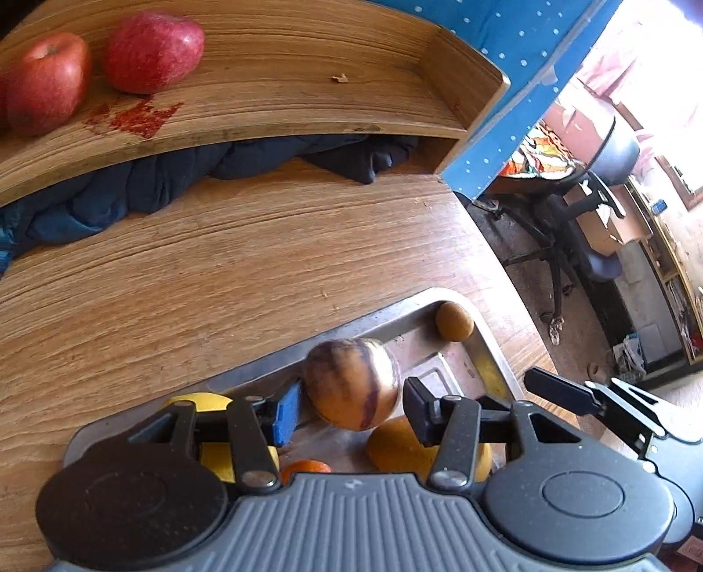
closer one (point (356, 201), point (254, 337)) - point (254, 337)
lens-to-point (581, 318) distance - 161.5 cm
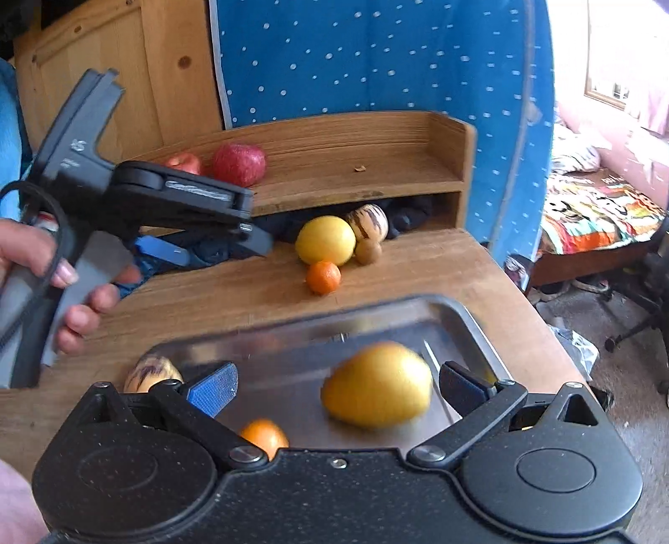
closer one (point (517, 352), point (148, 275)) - point (517, 352)
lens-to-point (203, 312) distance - 30.4 cm
